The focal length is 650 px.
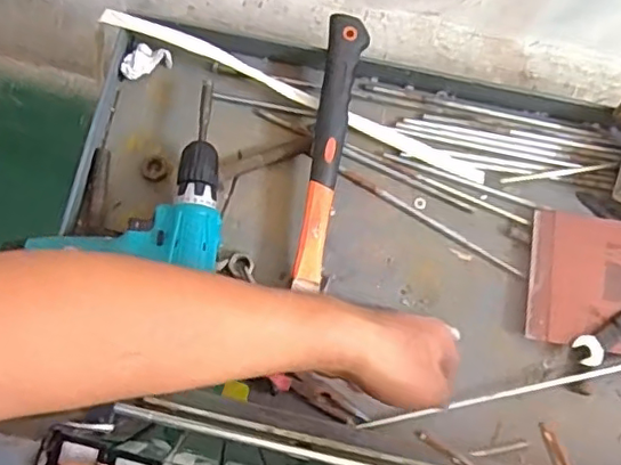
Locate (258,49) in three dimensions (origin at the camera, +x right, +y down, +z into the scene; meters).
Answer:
(-0.060, -0.209, 0.734)

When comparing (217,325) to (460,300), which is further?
(460,300)

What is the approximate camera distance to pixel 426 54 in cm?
135.0

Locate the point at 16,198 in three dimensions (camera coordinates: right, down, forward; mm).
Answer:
(-653, -75, 1370)

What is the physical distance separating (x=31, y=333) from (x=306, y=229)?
1.349 feet

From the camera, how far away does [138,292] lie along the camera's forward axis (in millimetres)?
294

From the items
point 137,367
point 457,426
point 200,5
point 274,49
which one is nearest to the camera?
point 137,367

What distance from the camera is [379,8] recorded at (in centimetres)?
131.0

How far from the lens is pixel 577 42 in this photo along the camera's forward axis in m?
1.319

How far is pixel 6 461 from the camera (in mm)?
331

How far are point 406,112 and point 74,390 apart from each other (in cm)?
52.7

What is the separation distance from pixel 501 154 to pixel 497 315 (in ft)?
0.565

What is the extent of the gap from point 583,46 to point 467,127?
736 millimetres

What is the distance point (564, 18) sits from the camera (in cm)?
126.4

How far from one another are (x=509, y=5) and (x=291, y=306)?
1.073 meters

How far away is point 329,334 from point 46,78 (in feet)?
4.070

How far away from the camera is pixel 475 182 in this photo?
71.9 cm

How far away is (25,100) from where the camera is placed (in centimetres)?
138.6

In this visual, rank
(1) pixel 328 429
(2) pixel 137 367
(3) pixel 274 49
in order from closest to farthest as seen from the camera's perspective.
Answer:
(2) pixel 137 367
(1) pixel 328 429
(3) pixel 274 49

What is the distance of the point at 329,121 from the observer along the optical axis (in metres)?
0.673

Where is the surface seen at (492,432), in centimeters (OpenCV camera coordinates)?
(17.7, 19.7, 66.8)
